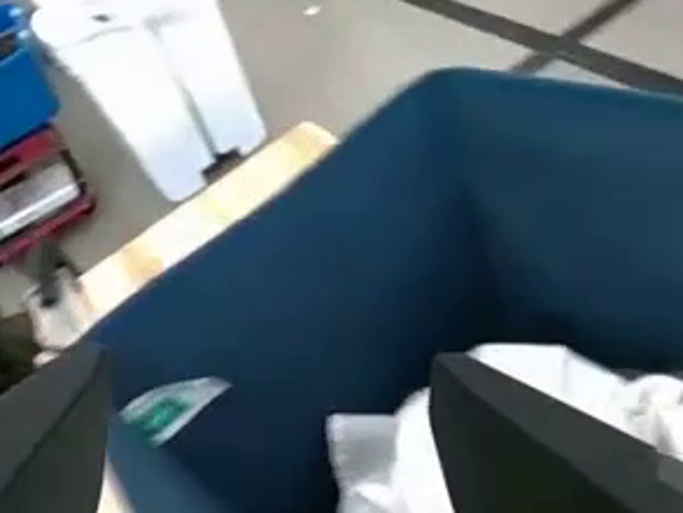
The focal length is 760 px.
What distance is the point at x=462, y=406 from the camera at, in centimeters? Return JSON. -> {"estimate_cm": 9.9}
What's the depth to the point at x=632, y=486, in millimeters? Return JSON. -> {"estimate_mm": 74}
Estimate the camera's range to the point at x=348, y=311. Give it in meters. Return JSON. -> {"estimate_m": 0.437}
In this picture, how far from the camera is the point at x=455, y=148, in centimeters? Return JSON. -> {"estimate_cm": 43.7}
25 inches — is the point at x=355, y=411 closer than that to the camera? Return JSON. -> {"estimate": true}
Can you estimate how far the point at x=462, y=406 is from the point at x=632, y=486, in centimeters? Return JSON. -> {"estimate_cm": 2.8}
